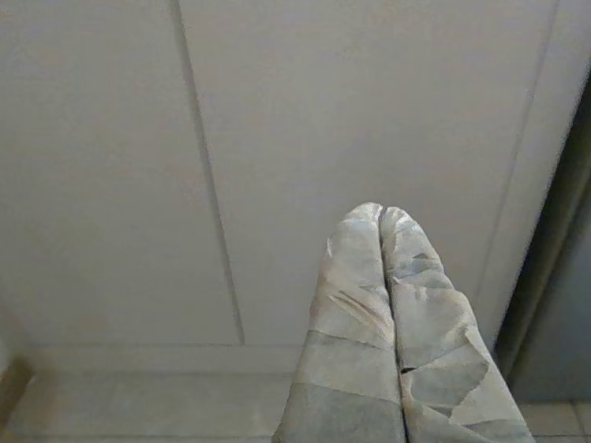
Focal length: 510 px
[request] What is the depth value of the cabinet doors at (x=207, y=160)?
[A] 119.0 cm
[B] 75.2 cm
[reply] B
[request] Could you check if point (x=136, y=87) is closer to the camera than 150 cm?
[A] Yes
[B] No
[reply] A
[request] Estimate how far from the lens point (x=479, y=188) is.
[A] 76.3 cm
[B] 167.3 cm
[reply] A
